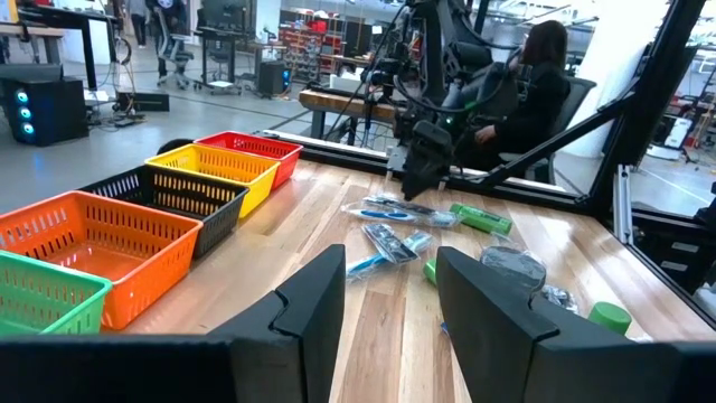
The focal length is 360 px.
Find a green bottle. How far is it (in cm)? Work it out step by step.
Pixel: (478, 218)
Edge pixels: (450, 209), (509, 230)
Span in the image = √((509 − 450)² + (230 − 209)²) = 63 px
True span ≈ 9.8 cm
Depth = focal length × true span ÷ span in the image = 360 × 9.8 ÷ 63 = 56.0 cm
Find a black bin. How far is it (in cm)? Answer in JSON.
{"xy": [197, 197], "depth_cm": 47.2}
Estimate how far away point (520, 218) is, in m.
0.668
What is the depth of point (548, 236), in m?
0.610
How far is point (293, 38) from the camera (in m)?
3.901
